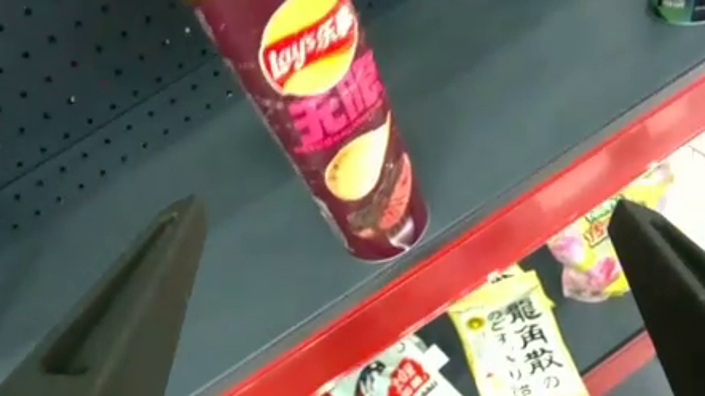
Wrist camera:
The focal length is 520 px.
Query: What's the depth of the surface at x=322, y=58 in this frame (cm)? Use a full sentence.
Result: The camera sees the surface at x=322, y=58 at a depth of 25.3cm.
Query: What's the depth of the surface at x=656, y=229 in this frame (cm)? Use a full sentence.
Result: The camera sees the surface at x=656, y=229 at a depth of 11.2cm.
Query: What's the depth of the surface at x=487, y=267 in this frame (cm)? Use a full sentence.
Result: The camera sees the surface at x=487, y=267 at a depth of 35.6cm.
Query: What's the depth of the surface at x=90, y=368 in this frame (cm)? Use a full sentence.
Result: The camera sees the surface at x=90, y=368 at a depth of 7.9cm.
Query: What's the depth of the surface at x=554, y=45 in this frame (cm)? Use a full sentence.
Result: The camera sees the surface at x=554, y=45 at a depth of 43.9cm.
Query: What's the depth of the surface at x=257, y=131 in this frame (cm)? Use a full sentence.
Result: The camera sees the surface at x=257, y=131 at a depth of 51.2cm.
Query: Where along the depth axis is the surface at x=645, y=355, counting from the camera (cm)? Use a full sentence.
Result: Relative to the camera, the surface at x=645, y=355 sits at a depth of 67.1cm.
